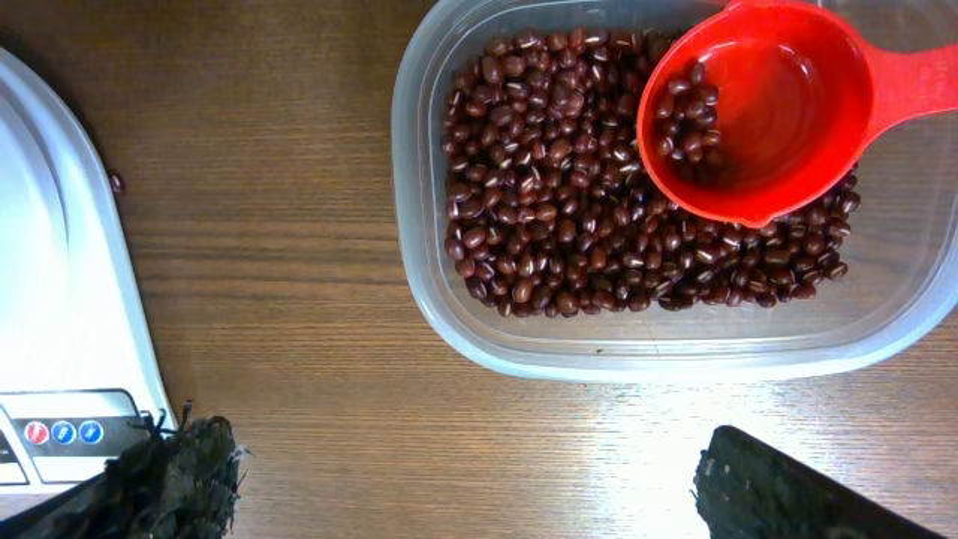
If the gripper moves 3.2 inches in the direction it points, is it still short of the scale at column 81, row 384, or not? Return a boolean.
True

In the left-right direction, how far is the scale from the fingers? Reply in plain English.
For the scale: 7.2 inches left.

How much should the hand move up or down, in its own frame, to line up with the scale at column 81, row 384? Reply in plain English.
It's 2.7 inches down in the gripper's frame.

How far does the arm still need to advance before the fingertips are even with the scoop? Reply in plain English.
3.0 inches forward.

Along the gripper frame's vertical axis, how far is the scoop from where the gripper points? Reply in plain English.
2.4 inches up in the wrist view.

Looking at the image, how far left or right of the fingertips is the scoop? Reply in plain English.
3.9 inches right.

